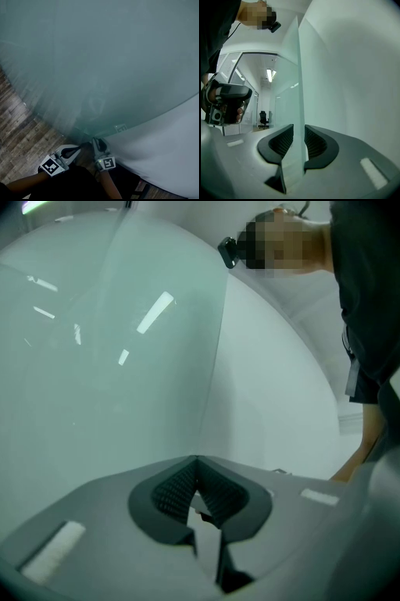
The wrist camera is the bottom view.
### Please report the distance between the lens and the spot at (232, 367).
About 38.4 cm.

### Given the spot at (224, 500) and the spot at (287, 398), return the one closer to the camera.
The spot at (224, 500).

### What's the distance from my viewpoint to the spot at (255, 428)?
About 36.2 cm.

